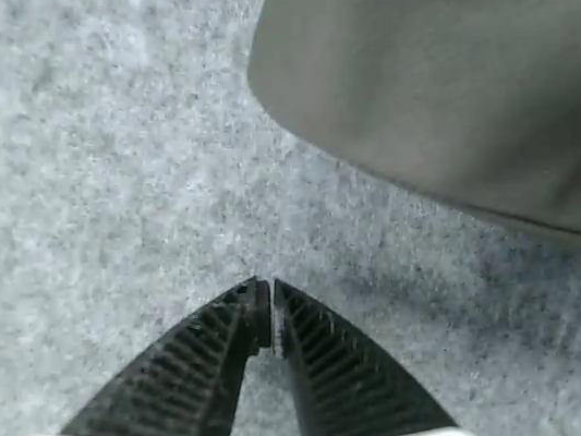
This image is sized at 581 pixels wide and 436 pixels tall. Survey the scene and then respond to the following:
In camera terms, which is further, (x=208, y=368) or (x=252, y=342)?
(x=252, y=342)

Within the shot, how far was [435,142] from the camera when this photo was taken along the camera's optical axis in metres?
0.129

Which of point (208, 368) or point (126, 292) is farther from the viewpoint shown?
point (126, 292)

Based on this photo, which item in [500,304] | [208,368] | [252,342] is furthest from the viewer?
[500,304]

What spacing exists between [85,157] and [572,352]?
149 mm

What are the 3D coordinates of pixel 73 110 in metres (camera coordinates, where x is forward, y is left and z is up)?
(0.135, 0.058, 0.029)

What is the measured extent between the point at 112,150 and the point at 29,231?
0.098ft

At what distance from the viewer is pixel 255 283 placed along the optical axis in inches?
4.89

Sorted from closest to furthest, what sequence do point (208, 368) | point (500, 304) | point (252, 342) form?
1. point (208, 368)
2. point (252, 342)
3. point (500, 304)

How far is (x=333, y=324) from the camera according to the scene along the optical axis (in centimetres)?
11.1

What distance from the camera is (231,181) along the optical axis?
13.8 centimetres

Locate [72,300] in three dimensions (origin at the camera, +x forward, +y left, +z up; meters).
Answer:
(0.132, 0.057, -0.022)

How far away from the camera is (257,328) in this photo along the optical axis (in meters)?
0.118

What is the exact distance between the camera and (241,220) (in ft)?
0.450

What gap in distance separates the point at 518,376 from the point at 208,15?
136 mm

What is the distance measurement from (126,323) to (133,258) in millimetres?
17

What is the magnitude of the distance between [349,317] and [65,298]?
76mm

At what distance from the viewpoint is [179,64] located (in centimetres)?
13.8

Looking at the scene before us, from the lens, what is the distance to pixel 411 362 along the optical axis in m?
0.140

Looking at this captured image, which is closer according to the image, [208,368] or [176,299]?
[208,368]

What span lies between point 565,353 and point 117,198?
0.136 m

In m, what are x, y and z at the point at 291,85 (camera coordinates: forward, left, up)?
(0.139, 0.000, 0.037)

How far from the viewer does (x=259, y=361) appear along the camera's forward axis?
0.136 metres
